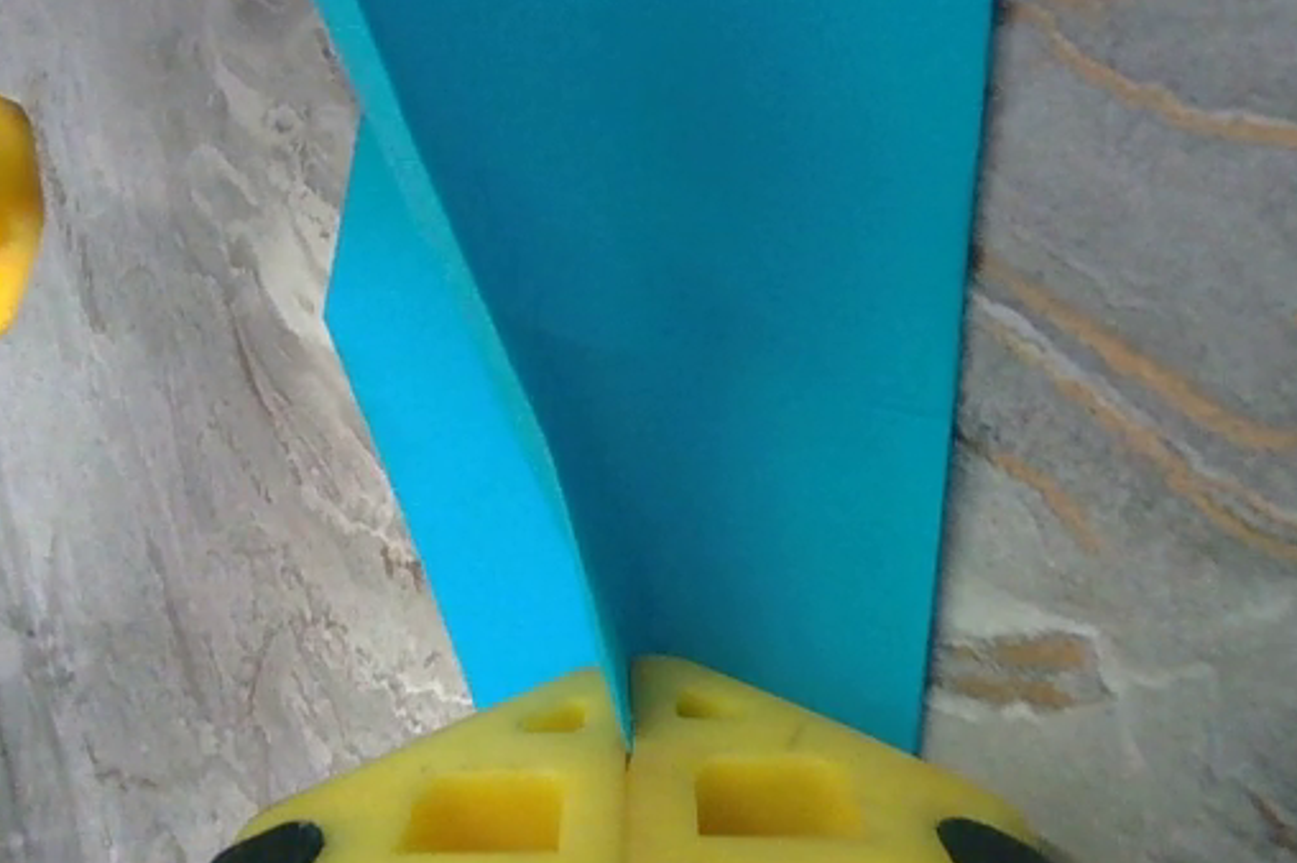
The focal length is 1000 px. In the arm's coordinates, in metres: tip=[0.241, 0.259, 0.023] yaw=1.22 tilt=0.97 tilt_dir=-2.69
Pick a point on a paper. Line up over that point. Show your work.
Paper: at (693, 105)
Spot straight below the gripper: (692, 700)
Error right in the picture ≈ 0.016 m
Error up in the picture ≈ 0.054 m
Picture right, in the arm's axes = (cos(yaw), sin(yaw)) = (cos(1.22), sin(1.22)) = (0.344, 0.939)
Picture up, in the arm's axes = (-sin(yaw), cos(yaw)) = (-0.939, 0.344)
Move = error right × picture right + error up × picture up = 0.016 × (0.344, 0.939) + 0.054 × (-0.939, 0.344) = (-0.045, 0.034) m
Target = tip + move = (0.241, 0.259) + (-0.045, 0.034) = (0.196, 0.293) m
Distance to move = √((-0.045)² + 0.034²) = 0.056 m
Lined up before moving (within 0.02 m)? 0.056 ≥ 0.02, so no
